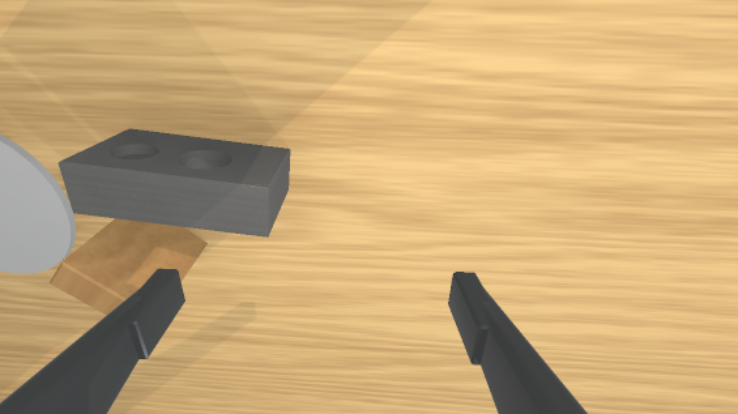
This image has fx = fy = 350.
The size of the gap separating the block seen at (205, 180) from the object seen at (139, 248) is 14 mm.
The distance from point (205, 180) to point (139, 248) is 60 mm.
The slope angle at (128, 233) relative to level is 90°.
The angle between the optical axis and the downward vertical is 27°.
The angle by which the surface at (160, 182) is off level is 1°.
